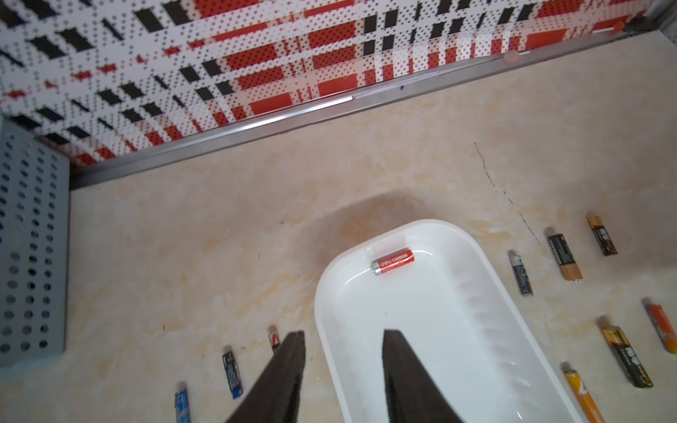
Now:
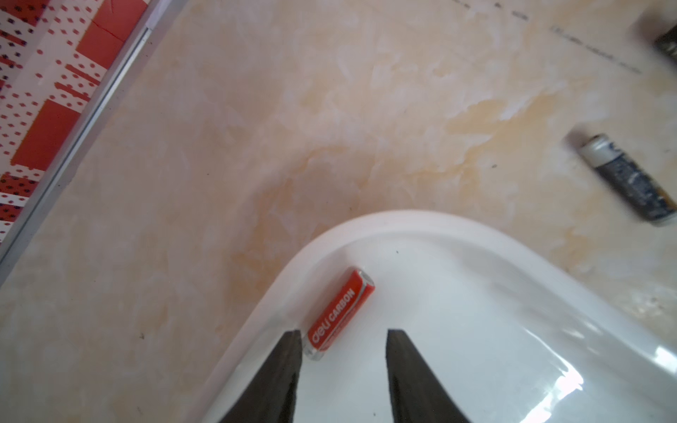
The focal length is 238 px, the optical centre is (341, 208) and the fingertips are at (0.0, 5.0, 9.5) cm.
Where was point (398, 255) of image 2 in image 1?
[427, 255]
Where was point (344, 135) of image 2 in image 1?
[426, 199]
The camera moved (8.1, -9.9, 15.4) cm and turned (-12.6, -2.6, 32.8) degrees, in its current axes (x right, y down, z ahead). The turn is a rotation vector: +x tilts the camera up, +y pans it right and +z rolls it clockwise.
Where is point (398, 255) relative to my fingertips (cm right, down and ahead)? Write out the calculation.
Same point in image 1: (427, 255)
Lens distortion: small
Without the rotation = (427, 255) rotated by (12.6, 2.6, -32.8) degrees = (437, 147)
Shift in y = 147 − 255 = -108 px
Pixels from centre = 147 − 208 = -61 px
Depth = (focal length × move down − pixels from centre × move ahead) ÷ shift = (238 × (-9.9) − (-61) × 15.4) ÷ (-108) = (-2356.2 − (-939.4)) ÷ (-108) = -1416.8 ÷ (-108) = 13.1 cm
Right of the camera ≈ 3.1 cm
Down from the camera ≈ 2.4 cm
From the fingertips = (right, down, depth) − fingertips = (3.1, 2.4, 13.1) − (0.0, 5.0, 9.5) = (3.1, -2.6, 3.6) cm
Between the fingers? no
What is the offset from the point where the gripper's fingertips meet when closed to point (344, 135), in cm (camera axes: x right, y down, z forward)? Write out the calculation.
Same point in image 1: (426, 199)
Lens distortion: small
Without the rotation = (426, 199) rotated by (12.6, 2.6, -32.8) degrees = (408, 96)
Shift in x = 408 − 344 = 64 px
Pixels from centre = 408 − 341 = 67 px
Depth = (focal length × move right − pixels from centre × move ahead) ÷ shift = (238 × 8.1 − 67 × 15.4) ÷ 64 = (1927.8 − 1031.8) ÷ 64 = 896 ÷ 64 = 14.0 cm
Right of the camera ≈ 0.2 cm
Down from the camera ≈ -4.1 cm
From the fingertips = (right, down, depth) − fingertips = (0.2, -4.1, 14.0) − (0.0, 5.0, 9.5) = (0.2, -9.1, 4.5) cm
Between the fingers? no
